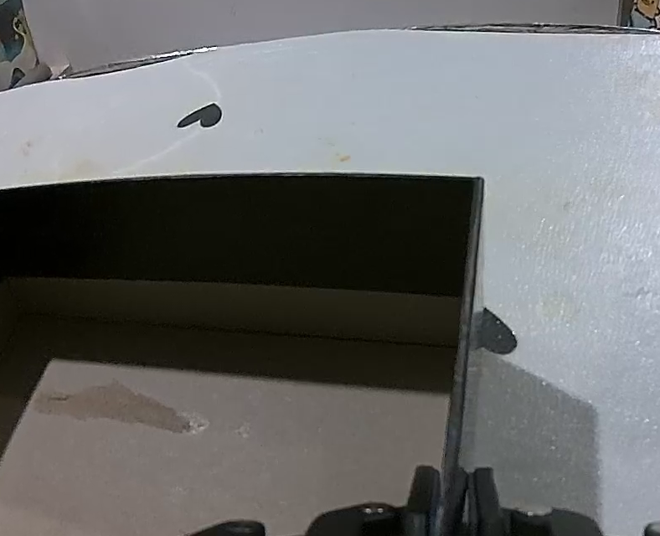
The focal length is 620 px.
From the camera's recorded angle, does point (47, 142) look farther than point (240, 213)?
Yes

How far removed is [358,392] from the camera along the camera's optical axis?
188 millimetres

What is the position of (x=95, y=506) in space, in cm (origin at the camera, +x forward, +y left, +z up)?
(17.6, 7.7, -7.1)

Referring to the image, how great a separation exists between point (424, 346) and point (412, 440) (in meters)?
0.034

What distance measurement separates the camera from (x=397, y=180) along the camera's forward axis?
0.144m

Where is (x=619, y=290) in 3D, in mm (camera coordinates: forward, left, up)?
(201, -100, -7)

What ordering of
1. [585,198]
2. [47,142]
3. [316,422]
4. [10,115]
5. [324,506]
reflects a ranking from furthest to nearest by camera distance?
1. [10,115]
2. [47,142]
3. [585,198]
4. [316,422]
5. [324,506]

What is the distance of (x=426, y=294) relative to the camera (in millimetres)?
177

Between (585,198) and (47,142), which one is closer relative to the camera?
(585,198)

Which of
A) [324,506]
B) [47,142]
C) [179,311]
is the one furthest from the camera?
[47,142]

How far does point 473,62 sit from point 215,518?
0.915ft

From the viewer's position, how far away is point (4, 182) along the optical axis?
34.7cm

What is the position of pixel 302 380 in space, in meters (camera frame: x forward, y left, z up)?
(0.195, 0.009, -0.035)

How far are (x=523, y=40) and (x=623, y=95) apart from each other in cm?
8.4

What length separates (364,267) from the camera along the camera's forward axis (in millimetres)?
165

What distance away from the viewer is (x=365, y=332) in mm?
198

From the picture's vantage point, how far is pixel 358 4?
0.980 meters

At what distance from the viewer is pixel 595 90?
0.986ft

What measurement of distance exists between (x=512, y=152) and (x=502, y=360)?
0.119 meters

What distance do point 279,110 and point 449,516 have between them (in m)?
0.272

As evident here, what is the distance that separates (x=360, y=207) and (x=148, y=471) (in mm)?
105

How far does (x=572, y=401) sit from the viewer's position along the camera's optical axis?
17.3 cm

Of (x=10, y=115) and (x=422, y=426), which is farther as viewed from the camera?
(x=10, y=115)
